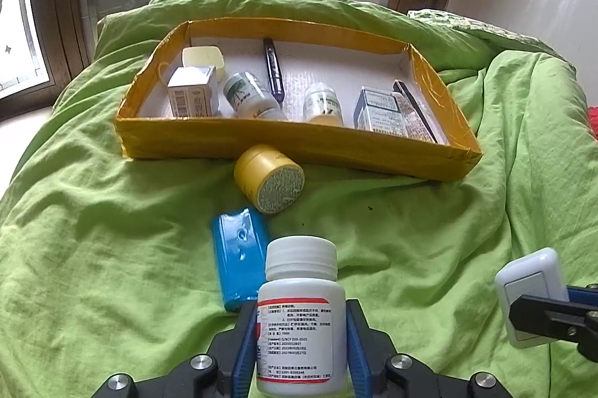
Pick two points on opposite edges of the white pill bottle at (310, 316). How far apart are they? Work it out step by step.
Actual size ≈ 3.3 cm
Edges: (257, 316), (346, 316)
Size in the image = 346 − 257 = 89 px
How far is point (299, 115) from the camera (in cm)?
25.0
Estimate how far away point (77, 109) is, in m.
0.21
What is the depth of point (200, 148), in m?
0.20
